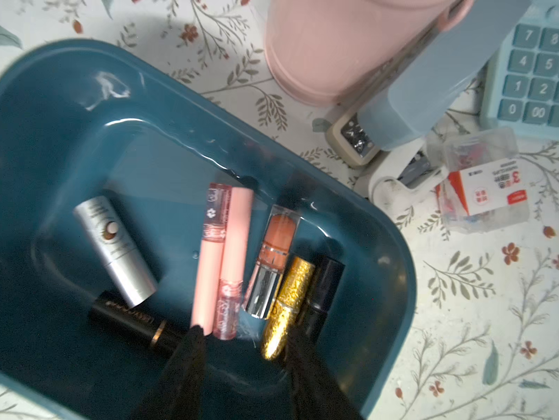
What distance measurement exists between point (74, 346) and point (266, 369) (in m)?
0.134

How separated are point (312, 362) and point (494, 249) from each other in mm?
231

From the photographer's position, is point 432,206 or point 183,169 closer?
point 183,169

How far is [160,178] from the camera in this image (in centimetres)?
17.0

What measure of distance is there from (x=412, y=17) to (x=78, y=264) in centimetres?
24.6

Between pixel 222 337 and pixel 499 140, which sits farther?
pixel 499 140

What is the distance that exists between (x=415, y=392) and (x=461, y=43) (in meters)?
0.244

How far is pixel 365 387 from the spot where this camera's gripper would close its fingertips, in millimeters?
84

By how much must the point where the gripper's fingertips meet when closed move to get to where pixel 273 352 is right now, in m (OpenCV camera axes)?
(0.007, 0.048, 0.079)

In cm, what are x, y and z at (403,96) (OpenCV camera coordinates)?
(6.7, -5.9, 13.9)

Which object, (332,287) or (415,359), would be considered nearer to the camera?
(332,287)

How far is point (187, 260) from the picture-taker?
0.176 metres

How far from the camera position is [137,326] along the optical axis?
15.4 cm

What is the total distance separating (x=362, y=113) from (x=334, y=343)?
146mm

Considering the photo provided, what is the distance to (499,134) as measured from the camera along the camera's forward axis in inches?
7.84

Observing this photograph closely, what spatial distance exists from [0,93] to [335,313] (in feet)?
0.775

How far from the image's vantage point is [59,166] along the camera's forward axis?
148 millimetres

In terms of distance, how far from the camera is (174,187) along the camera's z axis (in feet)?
0.565

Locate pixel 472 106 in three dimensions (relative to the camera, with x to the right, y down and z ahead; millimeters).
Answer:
(162, -82, 222)

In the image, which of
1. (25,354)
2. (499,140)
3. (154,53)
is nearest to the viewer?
(25,354)

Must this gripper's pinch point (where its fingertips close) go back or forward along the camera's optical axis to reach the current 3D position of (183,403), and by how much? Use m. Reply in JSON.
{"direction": "back", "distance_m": 0.029}

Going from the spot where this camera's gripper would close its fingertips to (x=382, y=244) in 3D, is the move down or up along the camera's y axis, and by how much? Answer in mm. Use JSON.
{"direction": "up", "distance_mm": 30}

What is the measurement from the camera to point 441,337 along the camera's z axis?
221 millimetres

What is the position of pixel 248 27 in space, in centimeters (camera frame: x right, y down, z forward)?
(-2.6, -13.6, 18.4)

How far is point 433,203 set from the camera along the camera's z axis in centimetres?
21.8

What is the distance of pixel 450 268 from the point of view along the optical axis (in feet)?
0.727

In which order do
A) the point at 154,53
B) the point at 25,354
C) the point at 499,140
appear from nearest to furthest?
the point at 25,354 < the point at 154,53 < the point at 499,140
